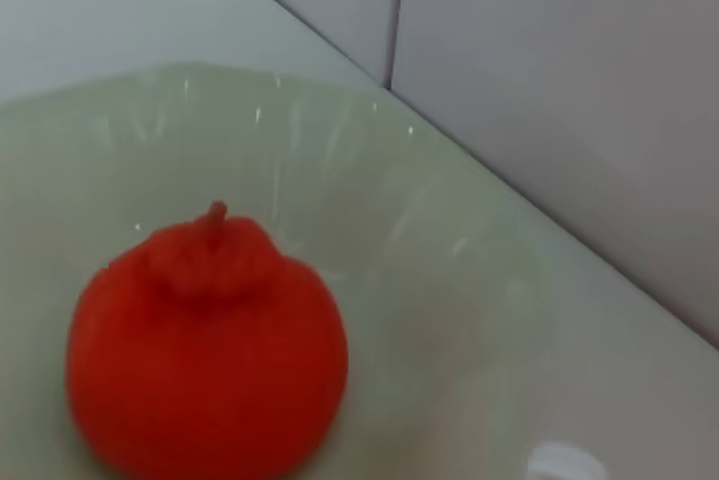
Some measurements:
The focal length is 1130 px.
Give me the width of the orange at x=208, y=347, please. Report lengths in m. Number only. 0.083
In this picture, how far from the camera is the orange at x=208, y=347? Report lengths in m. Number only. 0.328
